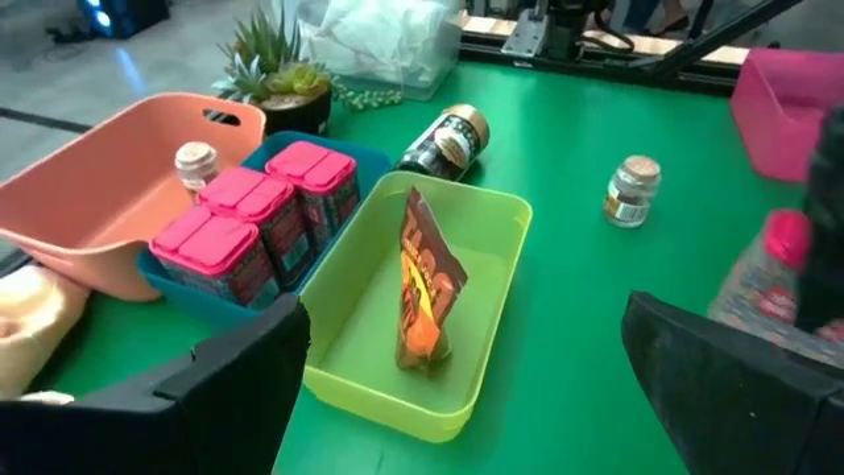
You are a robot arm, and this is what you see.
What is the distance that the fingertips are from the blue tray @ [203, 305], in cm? 25.7 centimetres
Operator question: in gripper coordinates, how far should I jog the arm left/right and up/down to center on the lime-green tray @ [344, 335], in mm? Left by 73 millimetres; down by 124 millimetres
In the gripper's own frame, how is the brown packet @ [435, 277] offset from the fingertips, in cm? Left by 0.5 centimetres; down by 4.2 centimetres; forward by 11.6 centimetres
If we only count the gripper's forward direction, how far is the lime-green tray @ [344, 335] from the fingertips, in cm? 18.7 centimetres
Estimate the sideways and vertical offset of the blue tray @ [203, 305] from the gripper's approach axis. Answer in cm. Left by 16.9 centimetres; down by 9.0 centimetres
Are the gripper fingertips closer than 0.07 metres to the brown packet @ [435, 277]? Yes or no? No
